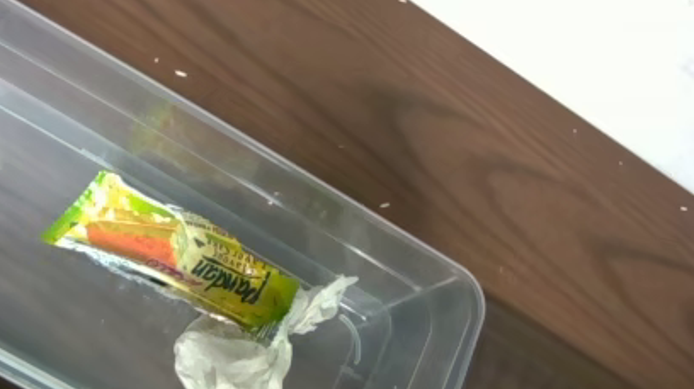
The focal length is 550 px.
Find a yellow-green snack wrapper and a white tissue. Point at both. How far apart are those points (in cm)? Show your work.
Yellow-green snack wrapper: pixel (165, 243), depth ≈ 30.0 cm
White tissue: pixel (230, 367), depth ≈ 28.4 cm
Gap in the image plane ≈ 7.4 cm
Depth gap = 30.0 - 28.4 = 1.6 cm
Total distance = √(gap in the image plane² + depth gap²) = √(7.4² + 1.6²) = 7.6 cm
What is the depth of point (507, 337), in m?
0.37
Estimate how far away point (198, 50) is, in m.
0.37
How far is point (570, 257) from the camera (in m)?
0.41
